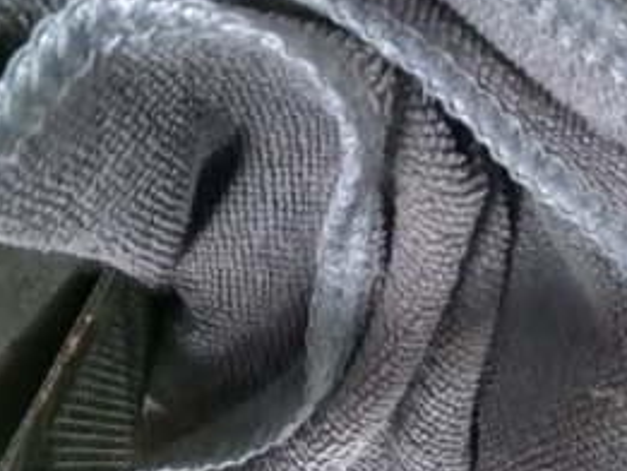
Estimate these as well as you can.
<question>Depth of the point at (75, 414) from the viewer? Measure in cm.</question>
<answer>8.7 cm</answer>
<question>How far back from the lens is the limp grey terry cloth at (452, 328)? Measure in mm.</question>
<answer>106 mm</answer>
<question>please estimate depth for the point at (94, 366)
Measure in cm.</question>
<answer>9.2 cm</answer>
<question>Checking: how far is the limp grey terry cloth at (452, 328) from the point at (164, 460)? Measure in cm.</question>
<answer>4.4 cm</answer>
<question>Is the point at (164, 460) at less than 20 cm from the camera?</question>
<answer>yes</answer>
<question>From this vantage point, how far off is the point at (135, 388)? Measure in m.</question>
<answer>0.105 m</answer>
